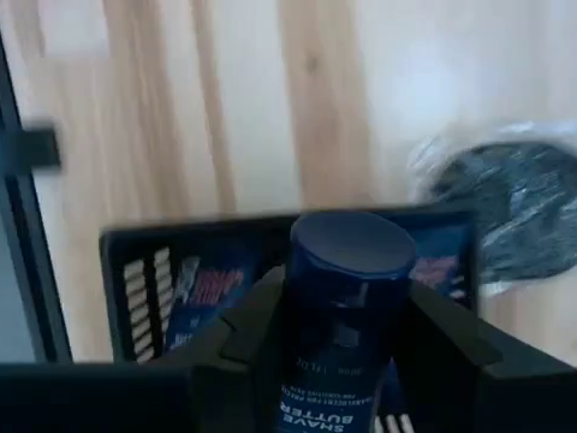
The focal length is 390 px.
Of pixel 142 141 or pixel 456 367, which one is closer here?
pixel 456 367

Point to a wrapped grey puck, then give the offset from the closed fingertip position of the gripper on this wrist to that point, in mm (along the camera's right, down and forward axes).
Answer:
[529, 199], offset (113, -28, 92)

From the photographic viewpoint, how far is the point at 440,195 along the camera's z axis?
20.3cm

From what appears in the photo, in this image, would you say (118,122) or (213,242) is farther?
(118,122)

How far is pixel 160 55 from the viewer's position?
0.658ft

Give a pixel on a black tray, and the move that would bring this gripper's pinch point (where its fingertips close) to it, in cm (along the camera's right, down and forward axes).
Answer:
(158,289), offset (-7.5, 1.5, 7.4)

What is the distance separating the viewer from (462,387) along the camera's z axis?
0.201 feet

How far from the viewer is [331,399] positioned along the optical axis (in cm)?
8.4

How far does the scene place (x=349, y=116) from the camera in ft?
0.664

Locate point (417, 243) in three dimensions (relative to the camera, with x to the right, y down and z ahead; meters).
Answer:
(0.053, 0.011, 0.156)

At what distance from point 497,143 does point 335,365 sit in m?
0.171

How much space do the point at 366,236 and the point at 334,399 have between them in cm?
3.6

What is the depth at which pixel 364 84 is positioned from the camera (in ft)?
0.657

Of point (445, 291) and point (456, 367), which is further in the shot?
point (445, 291)

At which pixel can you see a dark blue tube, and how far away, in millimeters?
[349,302], 77 millimeters

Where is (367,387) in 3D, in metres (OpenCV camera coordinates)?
(0.017, 0.037, 0.084)

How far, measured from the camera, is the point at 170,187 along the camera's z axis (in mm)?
209

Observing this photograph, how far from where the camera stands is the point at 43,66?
20.2cm

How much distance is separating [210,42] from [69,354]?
18.8 cm

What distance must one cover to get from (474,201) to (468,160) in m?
0.022
